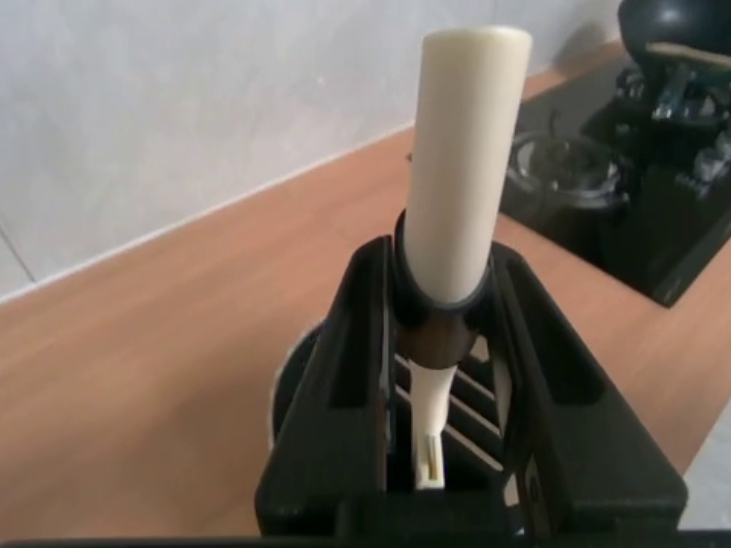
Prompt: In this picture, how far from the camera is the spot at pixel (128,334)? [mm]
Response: around 519 millimeters

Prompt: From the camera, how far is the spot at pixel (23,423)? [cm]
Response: around 44.2 centimeters

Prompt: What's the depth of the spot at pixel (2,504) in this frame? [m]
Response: around 0.391 meters

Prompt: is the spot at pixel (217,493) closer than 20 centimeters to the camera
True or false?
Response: false

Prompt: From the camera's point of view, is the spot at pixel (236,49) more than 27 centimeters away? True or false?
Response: true

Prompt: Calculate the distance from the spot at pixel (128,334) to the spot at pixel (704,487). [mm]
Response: around 1262 millimeters

